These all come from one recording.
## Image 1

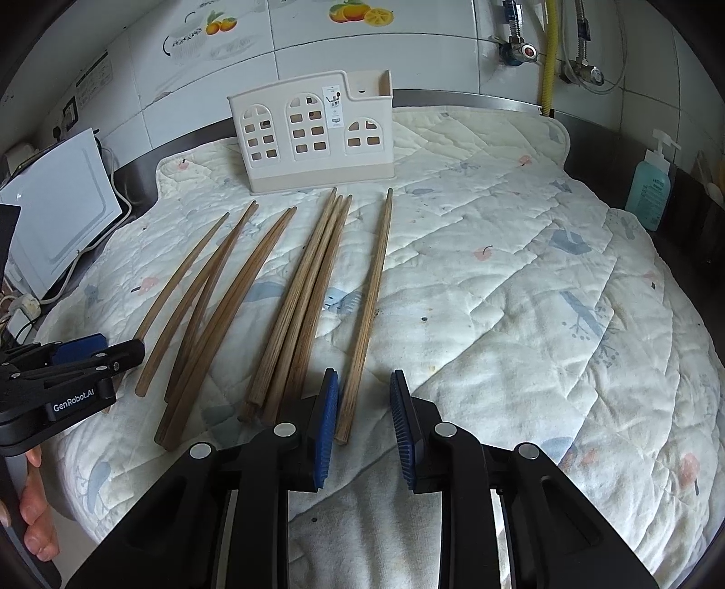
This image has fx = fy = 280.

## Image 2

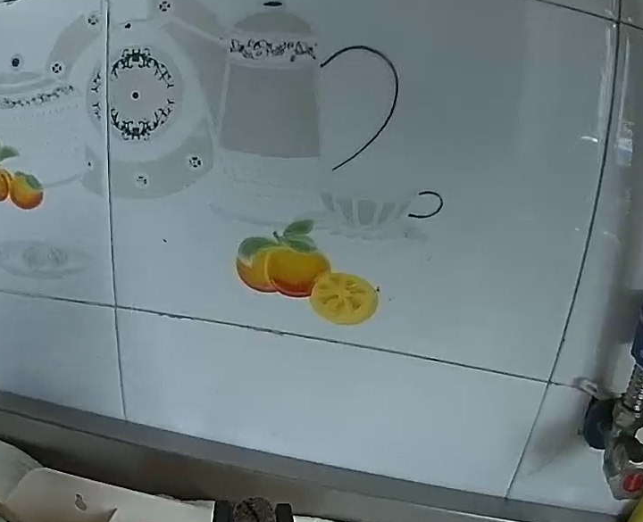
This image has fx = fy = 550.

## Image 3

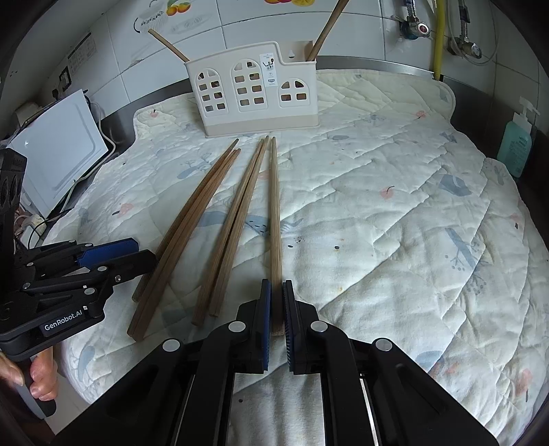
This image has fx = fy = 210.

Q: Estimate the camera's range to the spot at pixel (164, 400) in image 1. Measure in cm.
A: 12.4cm.
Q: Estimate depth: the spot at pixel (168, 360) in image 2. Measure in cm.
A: 41.4cm.
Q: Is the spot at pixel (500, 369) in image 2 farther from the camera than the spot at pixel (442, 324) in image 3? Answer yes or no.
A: Yes.
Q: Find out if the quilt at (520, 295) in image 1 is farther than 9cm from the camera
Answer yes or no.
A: Yes.
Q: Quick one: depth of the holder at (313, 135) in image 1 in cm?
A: 26.9cm.
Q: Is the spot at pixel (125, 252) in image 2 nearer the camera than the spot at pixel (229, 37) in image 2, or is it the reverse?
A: The spot at pixel (229, 37) in image 2.
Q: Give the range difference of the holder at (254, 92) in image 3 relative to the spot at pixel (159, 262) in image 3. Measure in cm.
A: 10.1cm.
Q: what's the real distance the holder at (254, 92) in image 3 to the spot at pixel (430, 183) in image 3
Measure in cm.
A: 25.6cm.
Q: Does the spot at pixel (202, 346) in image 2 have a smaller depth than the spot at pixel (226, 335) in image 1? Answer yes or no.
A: No.
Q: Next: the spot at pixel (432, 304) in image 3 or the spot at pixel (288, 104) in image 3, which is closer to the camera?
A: The spot at pixel (432, 304) in image 3.
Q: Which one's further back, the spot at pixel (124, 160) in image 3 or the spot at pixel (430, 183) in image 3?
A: The spot at pixel (124, 160) in image 3.
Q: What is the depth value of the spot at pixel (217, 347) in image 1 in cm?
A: 14.9cm.
